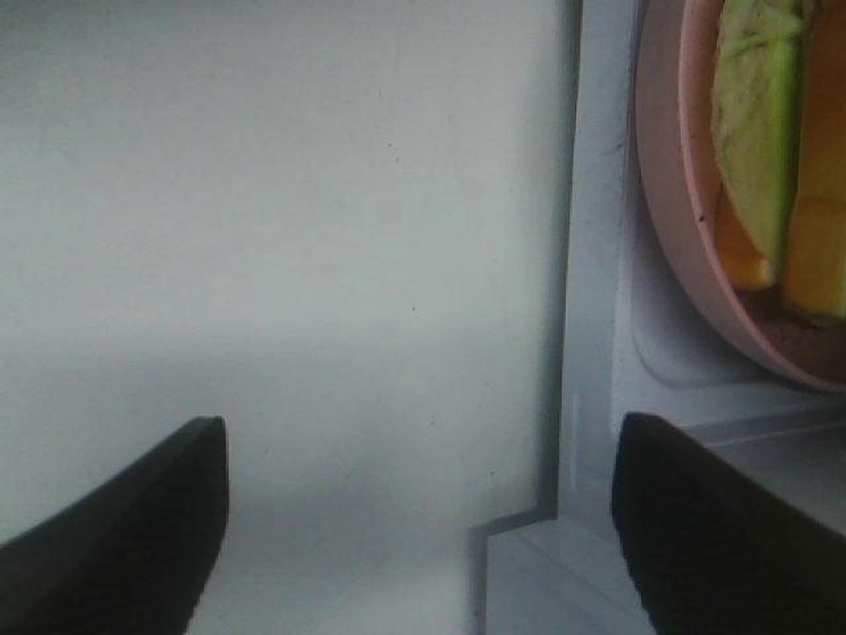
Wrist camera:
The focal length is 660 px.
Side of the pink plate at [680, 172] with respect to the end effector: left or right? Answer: Right.
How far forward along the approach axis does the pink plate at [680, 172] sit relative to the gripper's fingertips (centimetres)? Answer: Roughly 11.2 cm.
